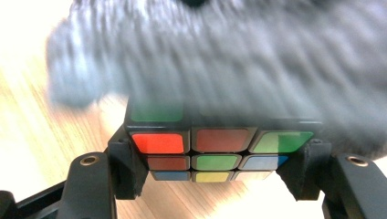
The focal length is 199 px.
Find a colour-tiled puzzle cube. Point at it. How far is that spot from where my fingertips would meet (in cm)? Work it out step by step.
Where the fingertips would meet: at (208, 120), depth ≈ 11.2 cm
Colour-tiled puzzle cube: at (219, 150), depth ≈ 7.9 cm
Ahead = object depth - fingertip depth = 7.9 - 11.2 = -3.3 cm
Right of the fingertips ≈ 0.2 cm
Down from the fingertips ≈ 1.0 cm
Total distance = √(ahead² + right² + down²) = √((-3.3)² + 0.2² + 1.0²) = 3.5 cm
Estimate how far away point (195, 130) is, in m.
0.067
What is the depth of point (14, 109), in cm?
15.0
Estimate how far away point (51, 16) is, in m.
0.221
